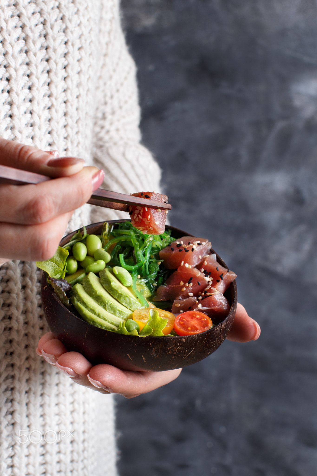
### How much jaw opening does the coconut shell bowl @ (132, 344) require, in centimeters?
Something like 11.9 centimeters.

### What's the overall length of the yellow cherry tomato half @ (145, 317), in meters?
It comes to about 0.029 meters.

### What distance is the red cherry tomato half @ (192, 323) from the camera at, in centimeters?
30.0 centimeters, roughly.

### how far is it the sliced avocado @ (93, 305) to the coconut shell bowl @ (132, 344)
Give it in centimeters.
I get 4.2 centimeters.

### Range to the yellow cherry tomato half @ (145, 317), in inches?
It's about 11.9 inches away.

